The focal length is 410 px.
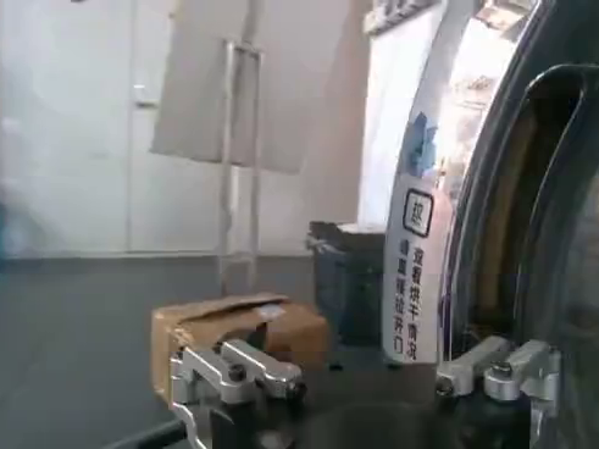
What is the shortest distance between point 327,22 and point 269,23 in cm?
20.9

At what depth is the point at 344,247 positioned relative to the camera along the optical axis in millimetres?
1309

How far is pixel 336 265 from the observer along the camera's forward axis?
4.289 ft

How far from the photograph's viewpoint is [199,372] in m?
0.141

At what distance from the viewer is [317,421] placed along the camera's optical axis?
0.115 metres

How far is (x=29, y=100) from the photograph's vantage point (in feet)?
8.285

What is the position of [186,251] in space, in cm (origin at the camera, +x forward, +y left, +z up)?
(291.6, 78.5, -19.3)

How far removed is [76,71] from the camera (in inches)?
102.25

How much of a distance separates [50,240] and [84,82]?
994 millimetres

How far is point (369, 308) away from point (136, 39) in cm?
237.3

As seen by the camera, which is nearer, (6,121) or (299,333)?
(299,333)

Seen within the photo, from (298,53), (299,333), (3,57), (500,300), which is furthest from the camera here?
(3,57)

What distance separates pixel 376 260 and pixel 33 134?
2.298 metres

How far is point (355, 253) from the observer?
4.162 feet

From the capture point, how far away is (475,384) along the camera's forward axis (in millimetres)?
130

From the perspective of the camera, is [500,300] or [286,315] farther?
[286,315]

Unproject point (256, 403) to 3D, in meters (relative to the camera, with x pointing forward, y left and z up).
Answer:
(0.125, 0.013, -0.055)
